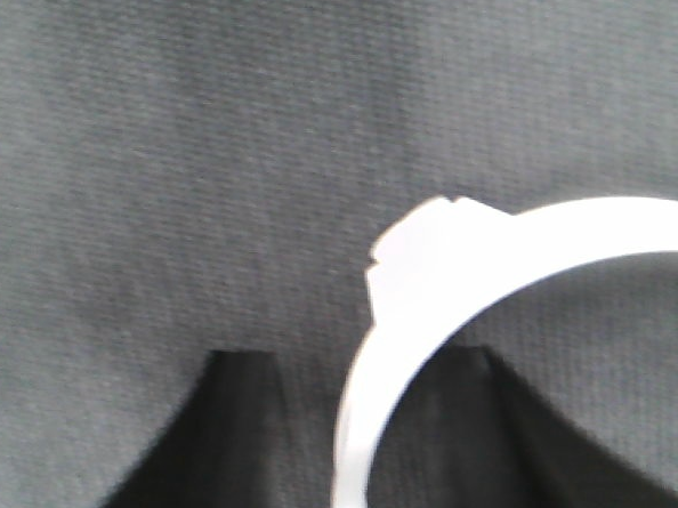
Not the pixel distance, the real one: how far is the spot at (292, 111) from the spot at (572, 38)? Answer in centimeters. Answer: Approx. 5.5 cm.
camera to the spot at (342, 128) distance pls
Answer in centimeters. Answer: Approx. 11.3 cm.
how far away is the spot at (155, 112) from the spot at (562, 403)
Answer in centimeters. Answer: Approx. 10.6 cm.
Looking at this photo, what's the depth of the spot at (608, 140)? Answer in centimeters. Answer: Approx. 11.0 cm.
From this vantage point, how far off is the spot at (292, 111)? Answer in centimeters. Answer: Approx. 11.2 cm.
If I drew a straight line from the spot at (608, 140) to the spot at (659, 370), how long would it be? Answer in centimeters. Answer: Approx. 5.1 cm.
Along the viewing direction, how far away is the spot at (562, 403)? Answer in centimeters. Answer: Approx. 12.6 cm.
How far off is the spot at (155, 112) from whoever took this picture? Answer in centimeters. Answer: Approx. 11.4 cm.
